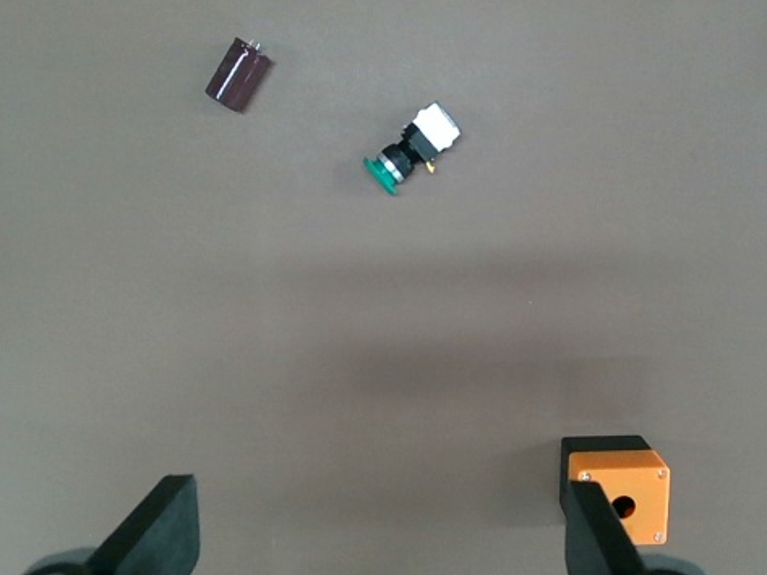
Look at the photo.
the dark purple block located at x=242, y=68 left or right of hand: left
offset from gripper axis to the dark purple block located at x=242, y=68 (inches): left 5 / up 7
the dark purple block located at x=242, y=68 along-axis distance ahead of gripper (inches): 14
